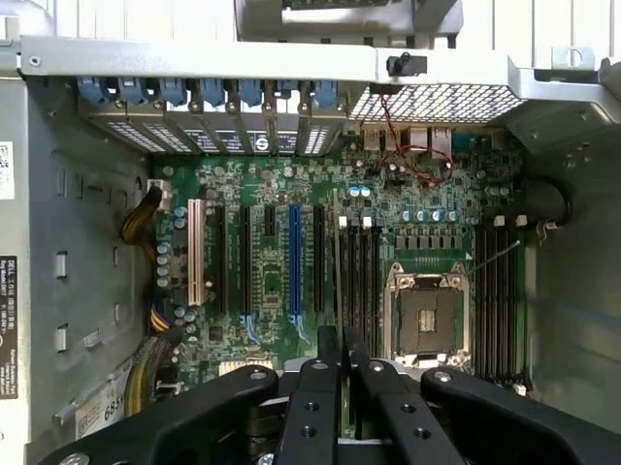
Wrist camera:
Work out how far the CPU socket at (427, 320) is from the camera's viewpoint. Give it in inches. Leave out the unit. 13.2
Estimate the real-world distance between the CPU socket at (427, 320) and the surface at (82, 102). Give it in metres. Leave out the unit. 0.300
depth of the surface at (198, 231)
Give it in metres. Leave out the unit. 0.308
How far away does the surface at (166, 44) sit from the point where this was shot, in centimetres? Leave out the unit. 17.0
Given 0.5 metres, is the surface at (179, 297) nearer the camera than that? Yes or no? yes
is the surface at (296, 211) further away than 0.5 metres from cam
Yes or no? no
